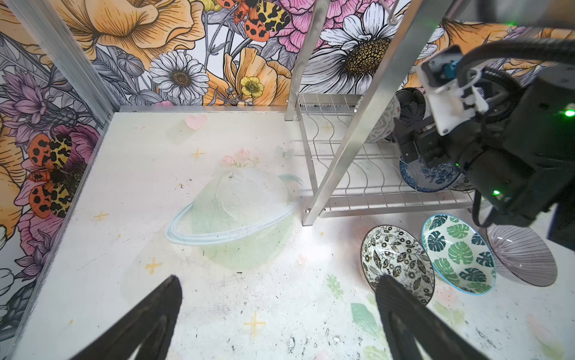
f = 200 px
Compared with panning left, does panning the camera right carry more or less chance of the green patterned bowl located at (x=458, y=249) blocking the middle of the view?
More
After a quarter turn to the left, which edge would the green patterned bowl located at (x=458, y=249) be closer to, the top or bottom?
Top
